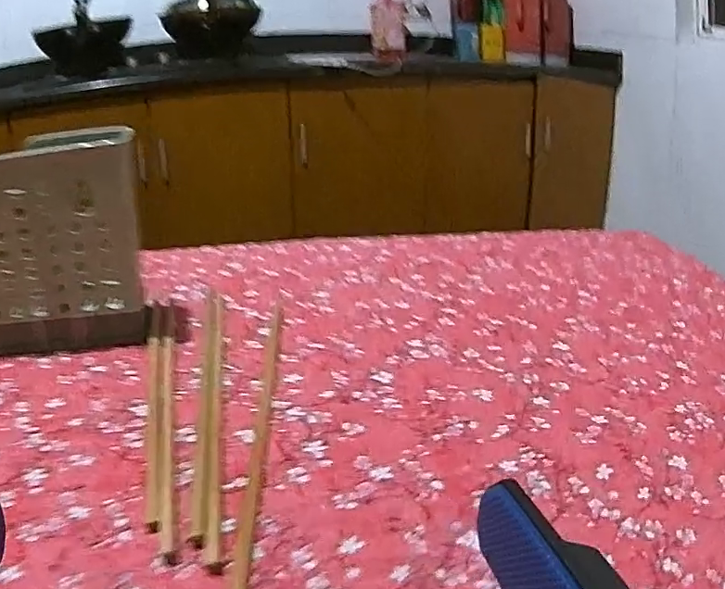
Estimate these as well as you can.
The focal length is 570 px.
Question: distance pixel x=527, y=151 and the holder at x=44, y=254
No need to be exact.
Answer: 1694 millimeters

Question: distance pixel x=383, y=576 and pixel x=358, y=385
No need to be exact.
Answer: 140 millimeters

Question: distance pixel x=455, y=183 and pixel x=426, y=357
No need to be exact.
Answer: 1445 millimeters

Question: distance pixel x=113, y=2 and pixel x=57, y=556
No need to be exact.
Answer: 1994 millimeters

